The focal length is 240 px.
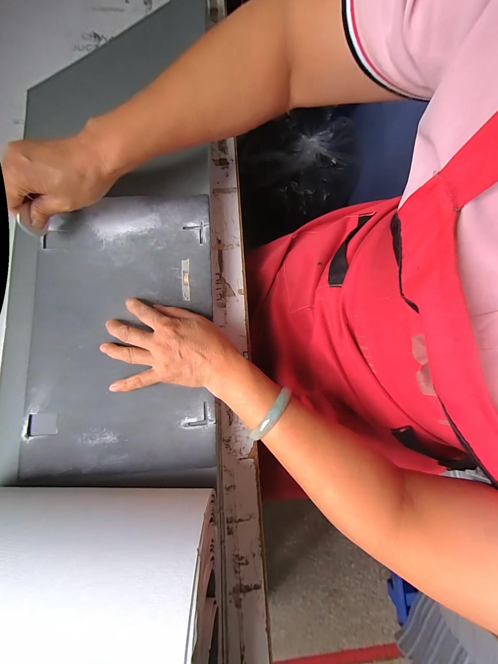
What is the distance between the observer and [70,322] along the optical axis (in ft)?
0.999

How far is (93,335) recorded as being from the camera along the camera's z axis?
0.305 meters

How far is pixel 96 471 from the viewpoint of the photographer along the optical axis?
11.19 inches

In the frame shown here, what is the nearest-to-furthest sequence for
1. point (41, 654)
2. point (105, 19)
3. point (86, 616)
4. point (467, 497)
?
point (467, 497) < point (105, 19) < point (41, 654) < point (86, 616)

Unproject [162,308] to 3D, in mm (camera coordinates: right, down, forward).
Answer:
(-107, -29, 299)

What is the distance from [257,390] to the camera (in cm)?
25.6

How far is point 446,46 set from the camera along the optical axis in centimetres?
15.5

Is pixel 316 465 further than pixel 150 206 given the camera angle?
No

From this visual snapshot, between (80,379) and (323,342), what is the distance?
0.317m

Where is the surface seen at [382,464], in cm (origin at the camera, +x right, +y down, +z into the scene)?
(12.8, 12.7, 23.2)

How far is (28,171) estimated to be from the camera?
0.775ft

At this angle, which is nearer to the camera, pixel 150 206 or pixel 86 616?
pixel 150 206

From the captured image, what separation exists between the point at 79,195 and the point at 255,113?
21.2 cm

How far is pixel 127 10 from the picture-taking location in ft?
1.380

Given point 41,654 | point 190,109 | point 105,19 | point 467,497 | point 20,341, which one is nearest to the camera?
point 467,497

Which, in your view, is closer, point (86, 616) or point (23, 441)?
point (23, 441)

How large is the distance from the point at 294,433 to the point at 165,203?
13.13 inches

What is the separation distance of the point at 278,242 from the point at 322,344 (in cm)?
20.7

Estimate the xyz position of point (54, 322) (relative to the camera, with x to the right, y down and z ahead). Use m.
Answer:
(-0.243, -0.012, 0.303)

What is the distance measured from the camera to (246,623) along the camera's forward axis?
0.969 ft

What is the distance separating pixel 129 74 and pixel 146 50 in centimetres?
4.4

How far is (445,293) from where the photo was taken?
15.7cm

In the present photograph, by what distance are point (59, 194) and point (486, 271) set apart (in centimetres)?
38.8
